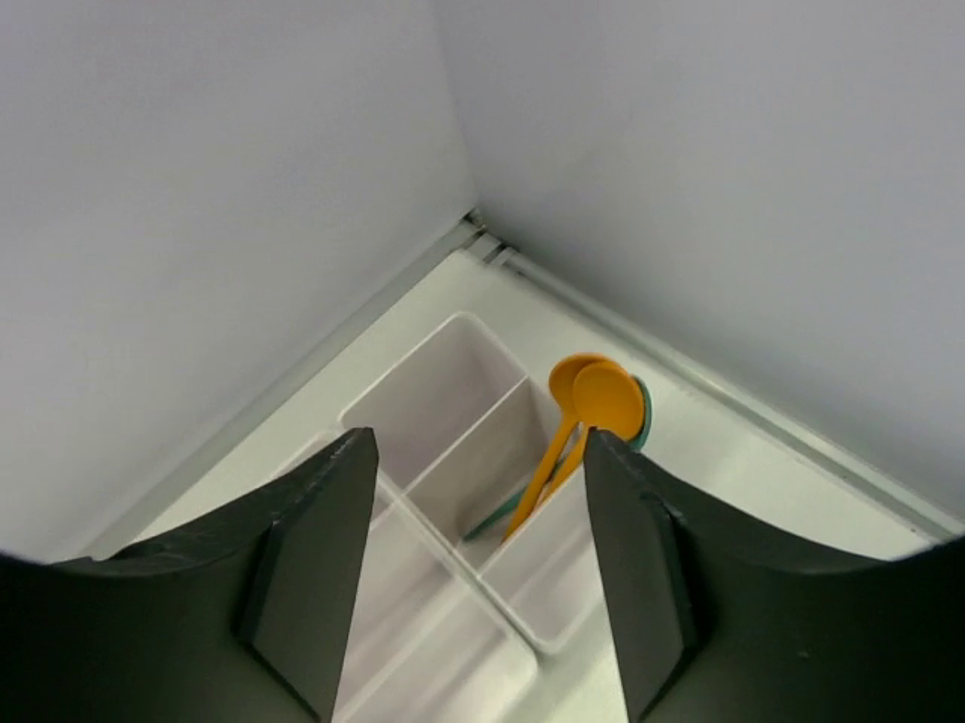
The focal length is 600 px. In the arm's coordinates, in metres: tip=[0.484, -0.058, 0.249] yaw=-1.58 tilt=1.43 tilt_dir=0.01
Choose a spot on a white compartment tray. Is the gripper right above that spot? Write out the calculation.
White compartment tray: at (438, 395)
Going straight down, the gripper lands at: (542, 617)
Offset right in the image: about -0.053 m
Offset up in the image: about 0.115 m
Image right, in the arm's axes = (cos(yaw), sin(yaw)) = (cos(-1.58), sin(-1.58)) = (-0.009, -1.000)
Image up, in the arm's axes = (-sin(yaw), cos(yaw)) = (1.000, -0.009)
Move = offset right * image right + offset up * image up = -0.053 * (-0.009, -1.000) + 0.115 * (1.000, -0.009) = (0.115, 0.052) m
New position = tip + move = (0.484, -0.058) + (0.115, 0.052) = (0.599, -0.006) m
Length of the move = sqrt(0.115^2 + 0.052^2) = 0.126 m
Lined up (within 0.02 m)? 0.126 >= 0.02, so no
